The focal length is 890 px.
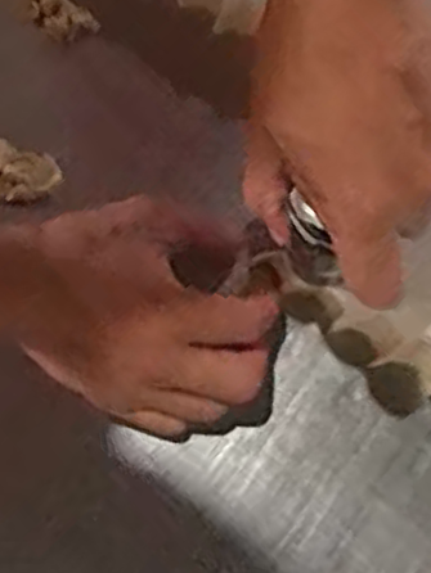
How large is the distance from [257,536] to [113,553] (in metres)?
0.075

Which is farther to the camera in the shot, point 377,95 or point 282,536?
point 282,536

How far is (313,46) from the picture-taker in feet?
1.098

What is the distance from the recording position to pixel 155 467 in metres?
0.482

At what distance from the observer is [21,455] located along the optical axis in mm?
491

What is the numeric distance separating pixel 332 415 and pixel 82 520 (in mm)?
143

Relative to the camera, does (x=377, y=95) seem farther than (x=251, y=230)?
No

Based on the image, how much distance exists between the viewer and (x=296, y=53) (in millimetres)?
339

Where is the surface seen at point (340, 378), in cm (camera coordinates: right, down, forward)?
(6.7, 4.8, 49.2)

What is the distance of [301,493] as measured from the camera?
482 millimetres

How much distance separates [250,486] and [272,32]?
246 millimetres

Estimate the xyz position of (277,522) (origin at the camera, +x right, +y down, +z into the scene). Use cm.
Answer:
(3.1, 11.9, 47.9)

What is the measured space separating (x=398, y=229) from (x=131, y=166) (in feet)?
0.699

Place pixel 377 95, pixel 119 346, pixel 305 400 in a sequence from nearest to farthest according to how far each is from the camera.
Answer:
pixel 377 95
pixel 119 346
pixel 305 400

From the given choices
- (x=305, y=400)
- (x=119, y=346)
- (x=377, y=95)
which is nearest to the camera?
(x=377, y=95)

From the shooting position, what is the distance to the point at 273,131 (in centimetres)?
36.4

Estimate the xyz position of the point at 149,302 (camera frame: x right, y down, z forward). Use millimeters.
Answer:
(-33, 7, 442)

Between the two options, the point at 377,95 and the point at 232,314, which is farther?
the point at 232,314

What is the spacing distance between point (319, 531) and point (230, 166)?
0.201 metres

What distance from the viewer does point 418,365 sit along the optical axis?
1.544ft

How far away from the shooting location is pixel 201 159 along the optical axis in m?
0.517

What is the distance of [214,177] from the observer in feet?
1.679

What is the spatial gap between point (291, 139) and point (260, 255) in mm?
145
